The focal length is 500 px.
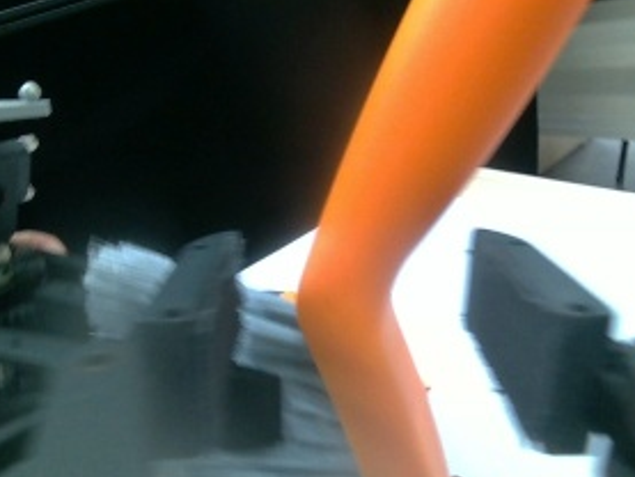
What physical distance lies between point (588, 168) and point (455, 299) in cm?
160.6

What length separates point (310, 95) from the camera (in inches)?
51.27

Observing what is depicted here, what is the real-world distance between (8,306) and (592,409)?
15.5 cm

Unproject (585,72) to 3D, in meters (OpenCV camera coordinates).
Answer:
(0.747, -0.463, 1.389)

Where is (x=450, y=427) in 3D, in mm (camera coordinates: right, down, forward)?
(74, 106, 278)

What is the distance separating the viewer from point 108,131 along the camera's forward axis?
39.84 inches

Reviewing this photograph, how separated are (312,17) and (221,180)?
0.490m

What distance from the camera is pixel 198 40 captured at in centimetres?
109.7

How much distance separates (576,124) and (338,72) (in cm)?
73.1

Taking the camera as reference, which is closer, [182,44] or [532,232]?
[532,232]

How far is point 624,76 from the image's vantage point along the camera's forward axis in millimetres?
1315

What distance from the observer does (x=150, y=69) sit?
1044mm

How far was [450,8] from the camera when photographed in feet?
0.210

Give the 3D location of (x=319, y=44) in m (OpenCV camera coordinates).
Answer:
(0.006, -0.506, 1.297)

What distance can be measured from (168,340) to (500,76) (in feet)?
0.191

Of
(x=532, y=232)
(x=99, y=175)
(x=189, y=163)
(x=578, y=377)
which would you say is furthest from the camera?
(x=189, y=163)

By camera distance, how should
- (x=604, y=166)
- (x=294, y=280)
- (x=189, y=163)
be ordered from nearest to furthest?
1. (x=294, y=280)
2. (x=189, y=163)
3. (x=604, y=166)

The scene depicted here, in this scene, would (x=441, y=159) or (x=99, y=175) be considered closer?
(x=441, y=159)

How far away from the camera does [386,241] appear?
77 mm

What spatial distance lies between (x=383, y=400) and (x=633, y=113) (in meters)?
1.548

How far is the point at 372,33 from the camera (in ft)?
4.609

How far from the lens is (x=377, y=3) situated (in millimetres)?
1401

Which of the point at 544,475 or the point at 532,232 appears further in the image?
the point at 532,232
